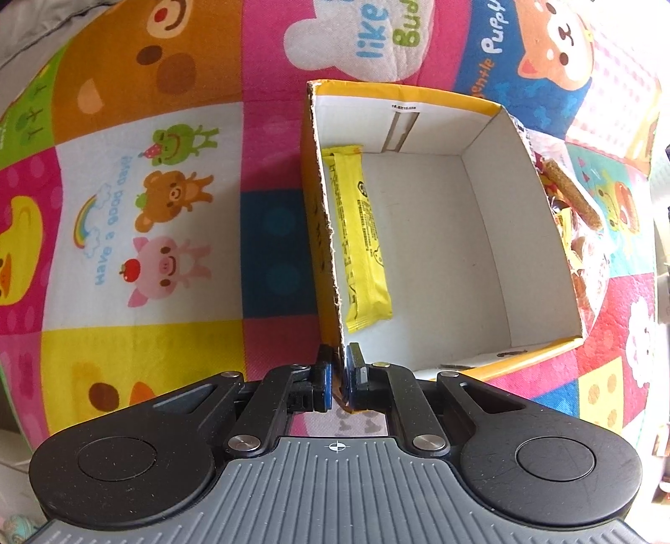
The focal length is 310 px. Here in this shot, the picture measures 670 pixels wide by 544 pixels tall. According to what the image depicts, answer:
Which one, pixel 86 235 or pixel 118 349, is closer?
pixel 118 349

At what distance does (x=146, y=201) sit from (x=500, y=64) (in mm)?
351

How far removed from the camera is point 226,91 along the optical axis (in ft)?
0.717

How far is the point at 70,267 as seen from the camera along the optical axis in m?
0.195

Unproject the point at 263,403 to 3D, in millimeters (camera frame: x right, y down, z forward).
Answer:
(-19, 33, 75)

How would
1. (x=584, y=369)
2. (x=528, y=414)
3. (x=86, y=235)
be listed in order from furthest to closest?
(x=584, y=369), (x=86, y=235), (x=528, y=414)

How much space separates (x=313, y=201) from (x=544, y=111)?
31.6 centimetres

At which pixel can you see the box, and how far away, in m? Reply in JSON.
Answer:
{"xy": [427, 234], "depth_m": 0.229}

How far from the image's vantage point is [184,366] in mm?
184

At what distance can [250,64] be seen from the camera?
205mm

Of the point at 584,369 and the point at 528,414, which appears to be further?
the point at 584,369

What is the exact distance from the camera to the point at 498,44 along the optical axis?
209mm

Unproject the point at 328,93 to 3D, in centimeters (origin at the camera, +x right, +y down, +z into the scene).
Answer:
(-0.5, -11.6, 17.4)

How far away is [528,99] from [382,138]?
0.206 meters

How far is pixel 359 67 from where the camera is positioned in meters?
0.223

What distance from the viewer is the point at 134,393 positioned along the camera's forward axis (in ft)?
0.563

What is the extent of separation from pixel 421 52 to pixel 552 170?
0.189 metres

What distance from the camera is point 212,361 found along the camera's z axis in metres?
0.189
